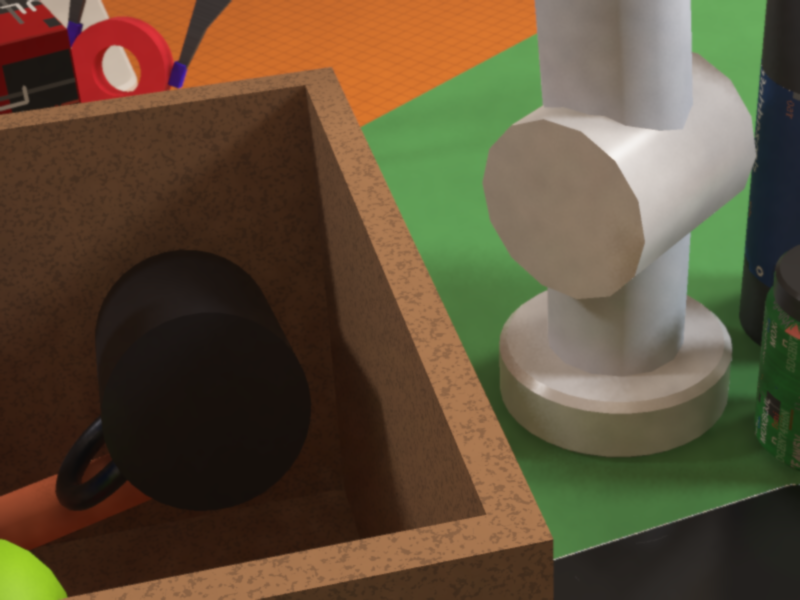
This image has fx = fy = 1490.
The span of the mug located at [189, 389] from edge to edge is 8.2 centimetres.
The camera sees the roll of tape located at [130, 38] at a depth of 93.5 centimetres.
